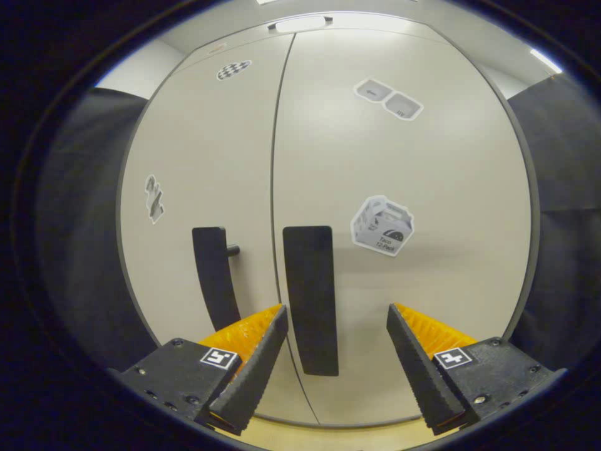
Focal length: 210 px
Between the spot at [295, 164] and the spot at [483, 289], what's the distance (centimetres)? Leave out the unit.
21.5
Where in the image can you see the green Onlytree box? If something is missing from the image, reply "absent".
absent
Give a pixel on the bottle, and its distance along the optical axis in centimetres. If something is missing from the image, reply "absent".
absent
